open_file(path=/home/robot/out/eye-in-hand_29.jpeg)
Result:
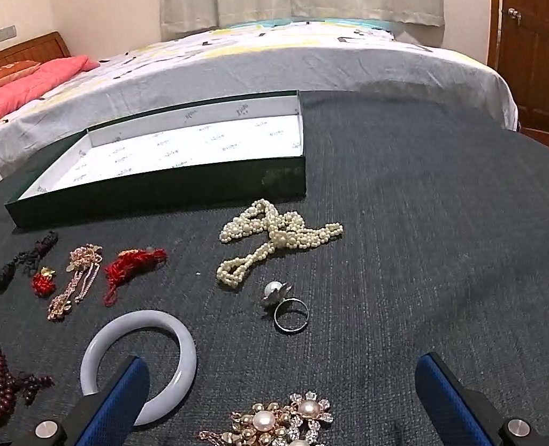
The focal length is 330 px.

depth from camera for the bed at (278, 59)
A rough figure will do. 56 cm, roughly.
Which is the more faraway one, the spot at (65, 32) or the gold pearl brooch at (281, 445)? the spot at (65, 32)
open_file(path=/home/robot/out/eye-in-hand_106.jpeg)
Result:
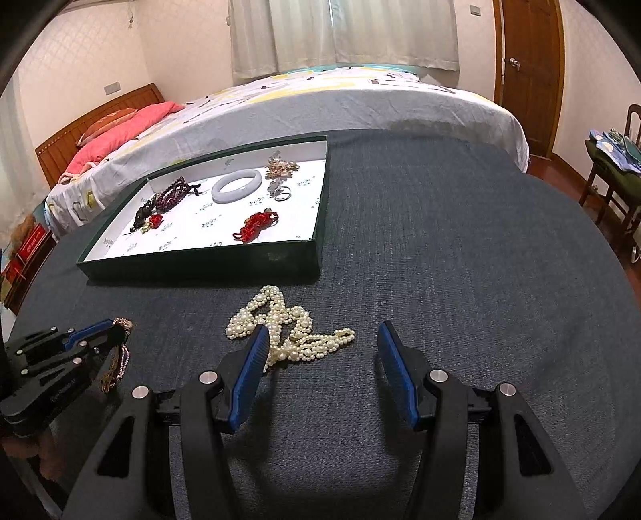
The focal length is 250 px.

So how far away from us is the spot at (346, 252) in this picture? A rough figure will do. About 19 cm.
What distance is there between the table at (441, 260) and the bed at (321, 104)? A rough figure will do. The distance is about 41 cm.
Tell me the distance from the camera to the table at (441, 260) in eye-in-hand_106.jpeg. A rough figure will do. The camera is 17 cm from the table at (441, 260) in eye-in-hand_106.jpeg.
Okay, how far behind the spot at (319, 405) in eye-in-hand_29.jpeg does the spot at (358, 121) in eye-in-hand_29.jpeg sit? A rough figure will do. About 28 cm further away.
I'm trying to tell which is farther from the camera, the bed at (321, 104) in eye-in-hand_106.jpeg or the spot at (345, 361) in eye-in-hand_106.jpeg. The bed at (321, 104) in eye-in-hand_106.jpeg is farther.
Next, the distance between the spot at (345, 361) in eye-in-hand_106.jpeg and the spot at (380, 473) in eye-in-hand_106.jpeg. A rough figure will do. I get 7 cm.
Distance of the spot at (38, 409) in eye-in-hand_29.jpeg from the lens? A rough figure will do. 13 cm or so.
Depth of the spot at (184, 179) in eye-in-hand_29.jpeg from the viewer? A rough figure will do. Roughly 26 cm.
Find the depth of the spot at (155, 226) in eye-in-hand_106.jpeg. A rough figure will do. Estimated at 26 cm.
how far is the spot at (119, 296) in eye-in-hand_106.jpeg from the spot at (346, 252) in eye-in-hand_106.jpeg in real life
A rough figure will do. The distance is about 24 cm.
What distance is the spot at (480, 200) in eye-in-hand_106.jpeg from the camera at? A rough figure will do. Approximately 22 cm.
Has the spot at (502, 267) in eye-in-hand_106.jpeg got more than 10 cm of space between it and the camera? yes
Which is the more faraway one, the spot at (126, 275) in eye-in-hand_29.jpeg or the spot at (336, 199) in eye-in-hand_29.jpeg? The spot at (336, 199) in eye-in-hand_29.jpeg is the farther one.
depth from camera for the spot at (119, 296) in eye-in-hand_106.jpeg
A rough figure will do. That's 19 cm.
